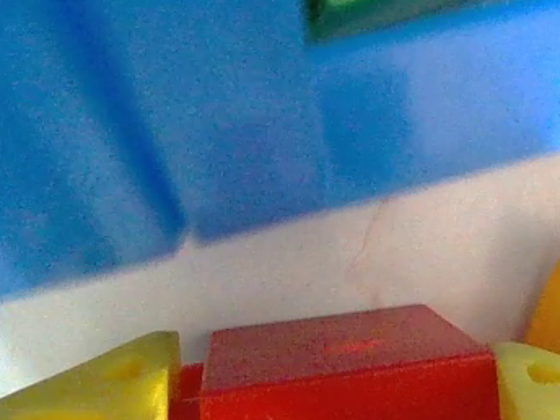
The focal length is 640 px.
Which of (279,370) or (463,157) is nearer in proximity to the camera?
(463,157)

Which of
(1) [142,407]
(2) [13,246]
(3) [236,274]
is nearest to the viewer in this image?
(2) [13,246]

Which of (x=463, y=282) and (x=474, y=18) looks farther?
(x=463, y=282)

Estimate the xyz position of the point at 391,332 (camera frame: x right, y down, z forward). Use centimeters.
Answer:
(1.7, 1.8, 9.6)

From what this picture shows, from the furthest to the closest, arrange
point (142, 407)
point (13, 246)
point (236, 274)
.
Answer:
point (236, 274) > point (142, 407) > point (13, 246)

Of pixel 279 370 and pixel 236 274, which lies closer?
pixel 279 370

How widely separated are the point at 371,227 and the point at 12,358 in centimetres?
6.4

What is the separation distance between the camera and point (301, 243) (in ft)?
0.371

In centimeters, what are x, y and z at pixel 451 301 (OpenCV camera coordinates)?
(3.1, 1.6, 11.5)

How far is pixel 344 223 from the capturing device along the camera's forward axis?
4.45 inches

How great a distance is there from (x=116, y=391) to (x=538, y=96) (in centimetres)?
5.9

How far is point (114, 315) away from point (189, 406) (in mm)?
33

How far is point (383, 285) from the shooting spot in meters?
0.114

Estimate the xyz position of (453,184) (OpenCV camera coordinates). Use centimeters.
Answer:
(3.1, -0.5, 11.4)

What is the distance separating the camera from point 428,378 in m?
0.079

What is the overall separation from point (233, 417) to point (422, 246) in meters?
0.051

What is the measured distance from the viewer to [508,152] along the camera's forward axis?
0.192 feet

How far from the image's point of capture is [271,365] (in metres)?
0.086

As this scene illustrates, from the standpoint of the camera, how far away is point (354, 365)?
0.265 ft

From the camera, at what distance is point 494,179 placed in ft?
0.375

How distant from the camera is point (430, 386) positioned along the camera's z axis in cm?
7.9

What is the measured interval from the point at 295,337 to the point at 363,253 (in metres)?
0.022
